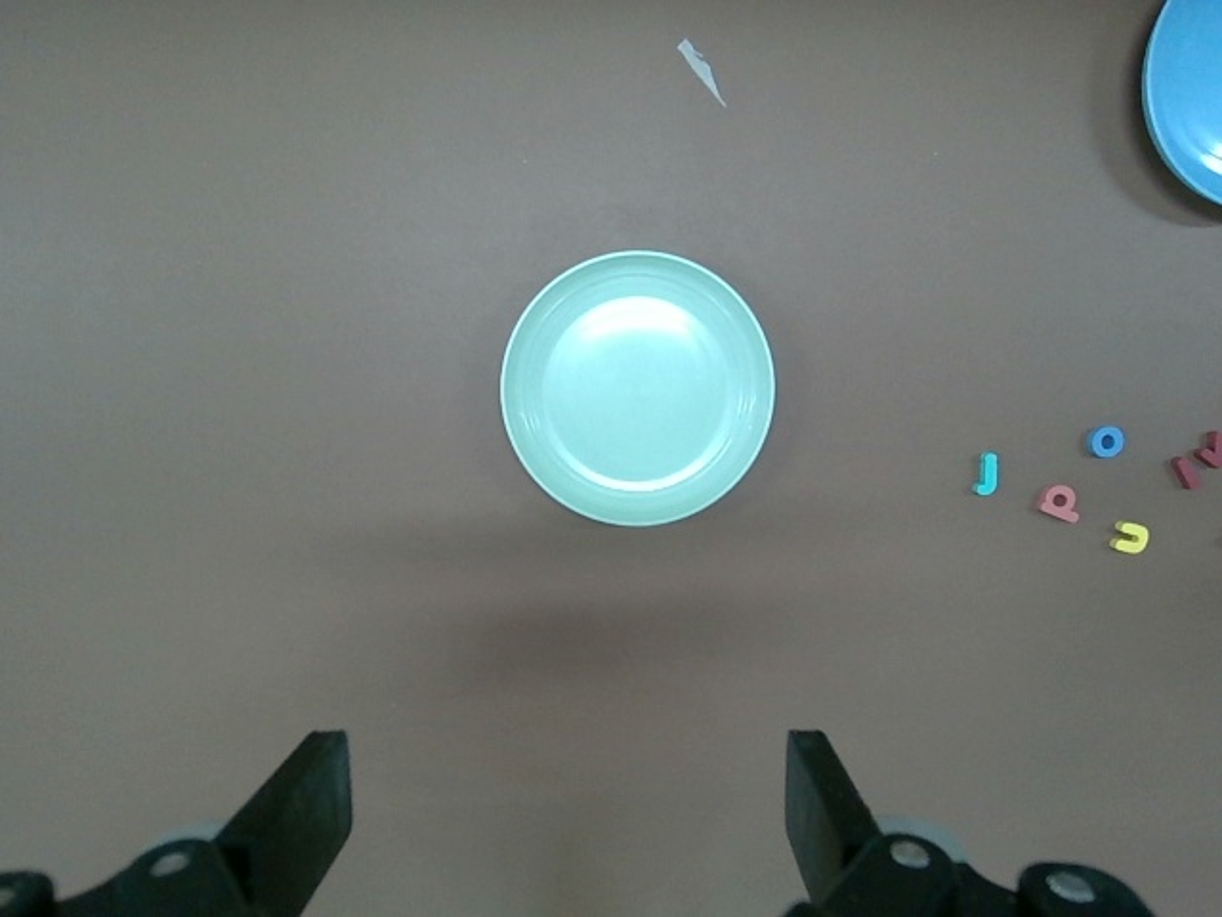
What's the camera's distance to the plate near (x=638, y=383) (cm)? It's about 55.3 cm away.
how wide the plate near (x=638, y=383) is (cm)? 19.7 cm or so.
